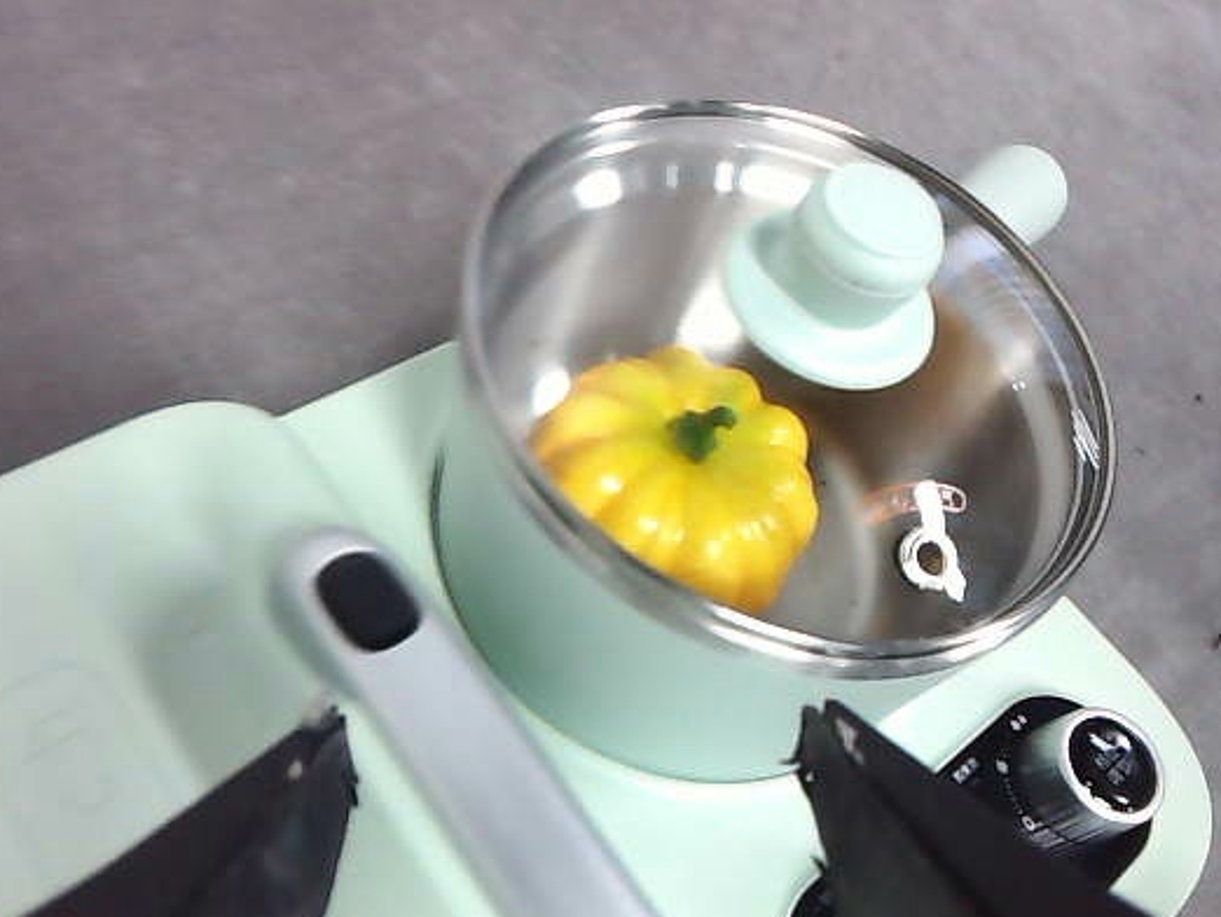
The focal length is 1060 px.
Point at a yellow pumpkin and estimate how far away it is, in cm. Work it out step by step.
Pixel: (681, 473)
Edge pixels: (573, 381), (805, 547)
Size in the image = sqrt((805 - 573)**2 + (547 - 381)**2) = 285 px
Actual size ~ 7.5 cm
Distance = focal length * actual size / size in the image = 1060 * 7.5 / 285 = 27.9 cm
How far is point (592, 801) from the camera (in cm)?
27.5
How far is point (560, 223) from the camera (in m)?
0.260
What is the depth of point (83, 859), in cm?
21.6
